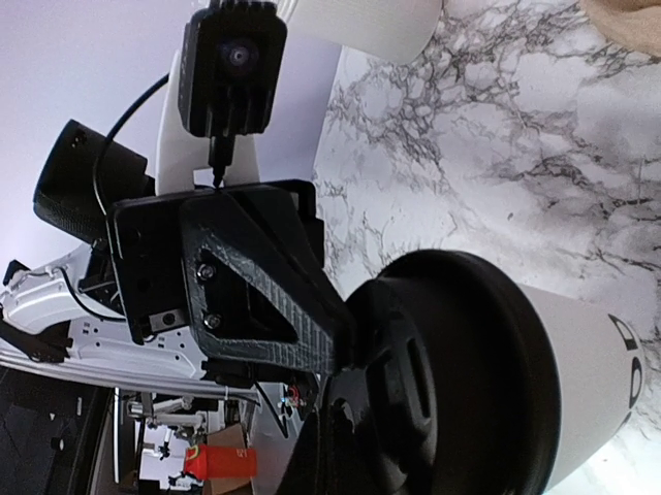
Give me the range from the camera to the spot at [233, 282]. Around 13.2cm.
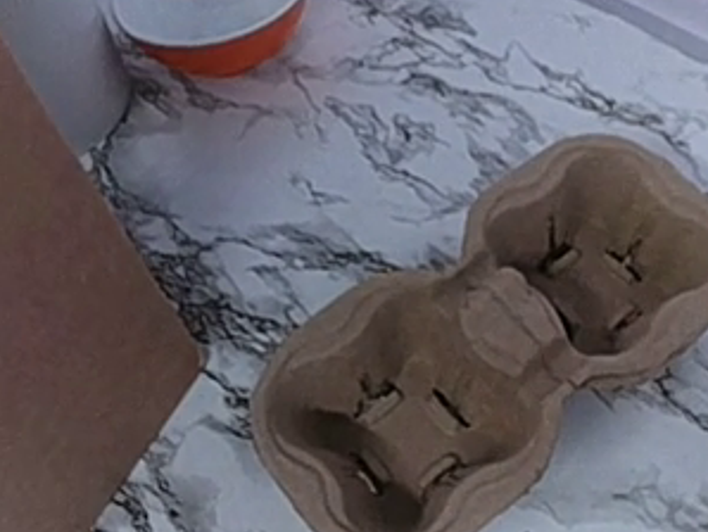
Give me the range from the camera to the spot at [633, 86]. Around 44.6cm.
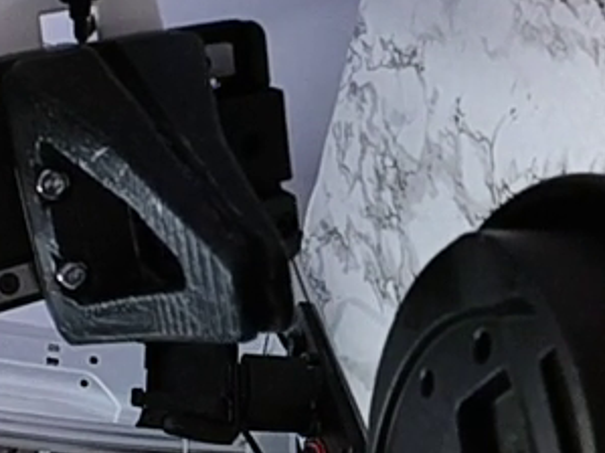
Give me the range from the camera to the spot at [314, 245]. Around 64.0cm.
